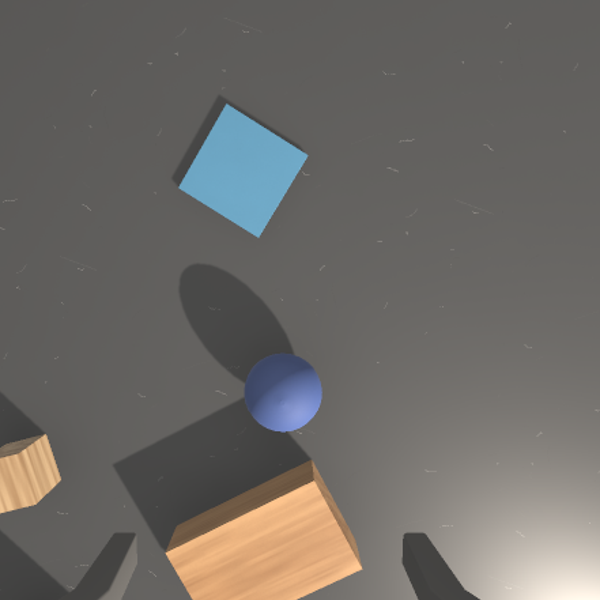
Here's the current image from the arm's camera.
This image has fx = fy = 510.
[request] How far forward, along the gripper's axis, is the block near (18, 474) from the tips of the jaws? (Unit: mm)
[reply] 131 mm from the fingertips.
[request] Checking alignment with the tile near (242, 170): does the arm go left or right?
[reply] Easy: left.
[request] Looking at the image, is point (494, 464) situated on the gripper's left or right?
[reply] Going by the photo, right.
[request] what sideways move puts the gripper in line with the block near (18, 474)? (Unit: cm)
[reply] 13.9 cm left to line up with the block near (18, 474).
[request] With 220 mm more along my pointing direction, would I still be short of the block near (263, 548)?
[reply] no
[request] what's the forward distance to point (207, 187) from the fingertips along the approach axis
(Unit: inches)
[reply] 6.1 in in the pointing direction.
